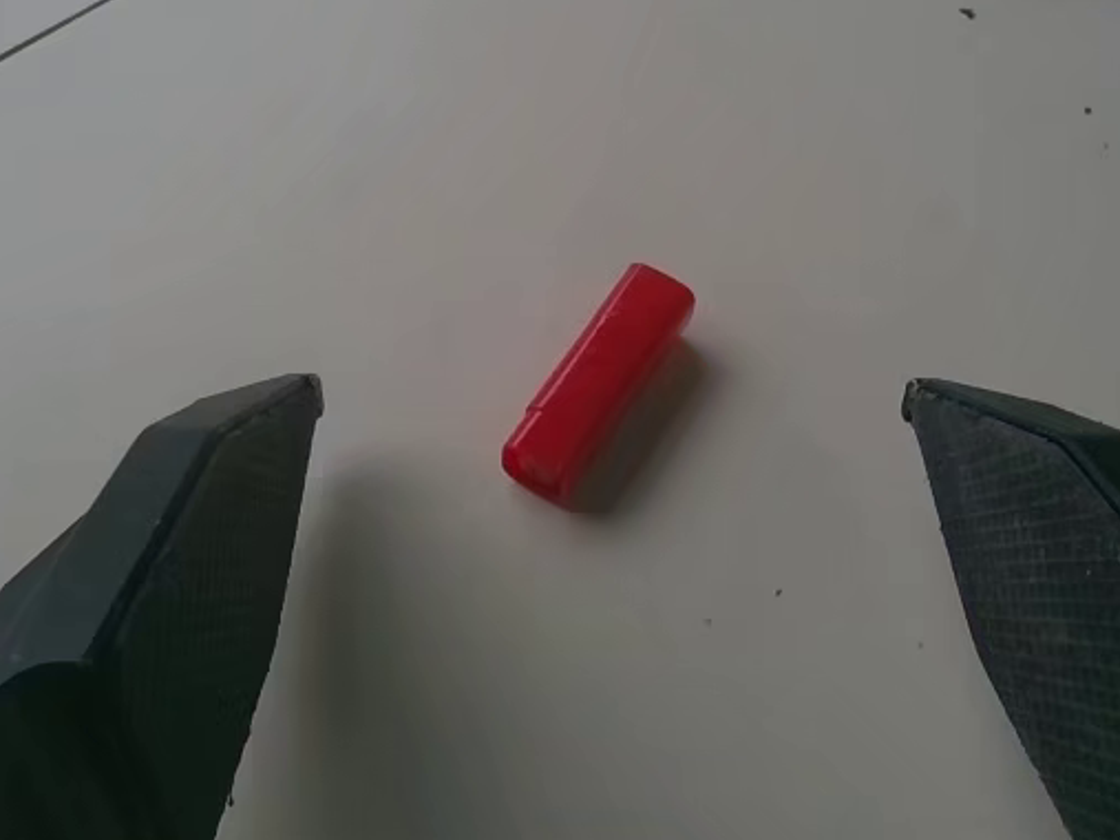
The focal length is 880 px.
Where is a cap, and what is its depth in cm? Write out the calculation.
Location: (593, 381)
Opposite edges: (563, 357), (632, 406)
Span in pixels = sqrt((632 - 563)^2 + (406 - 357)^2) = 85 px
Actual span ≈ 1.0 cm
Distance = focal length * actual span / span in pixels = 880 * 1.0 / 85 = 10.4 cm
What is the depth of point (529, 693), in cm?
9.8
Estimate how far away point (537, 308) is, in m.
0.123
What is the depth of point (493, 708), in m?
0.097
